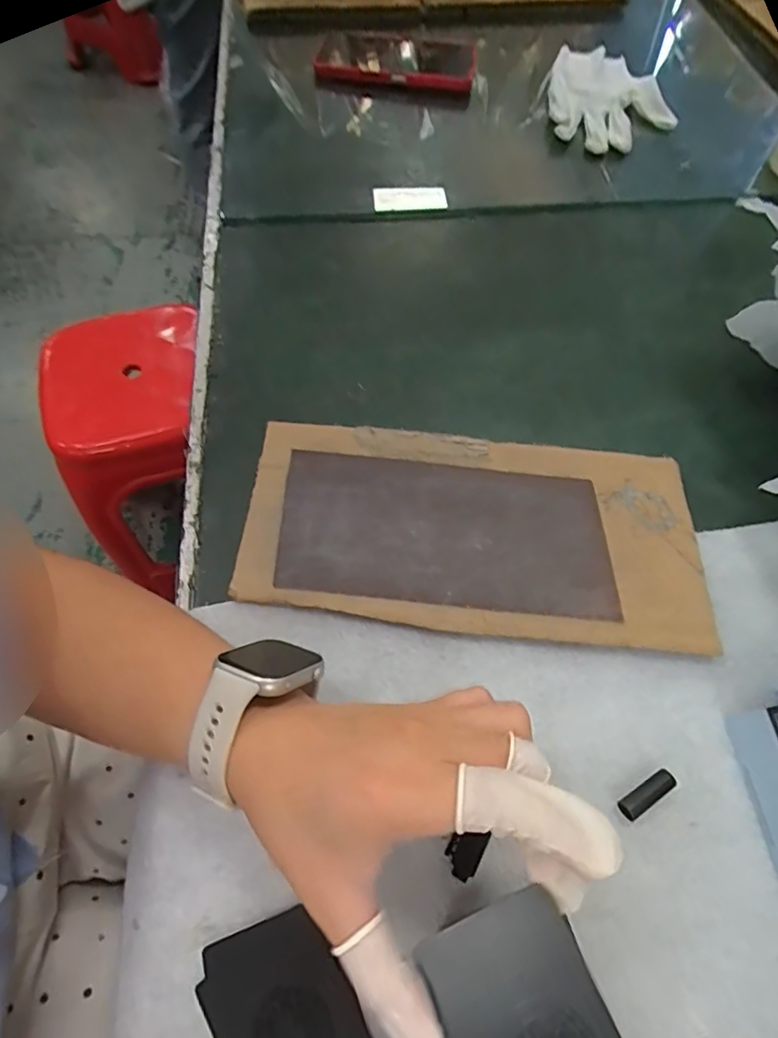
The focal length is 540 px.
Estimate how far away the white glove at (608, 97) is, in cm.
55.7
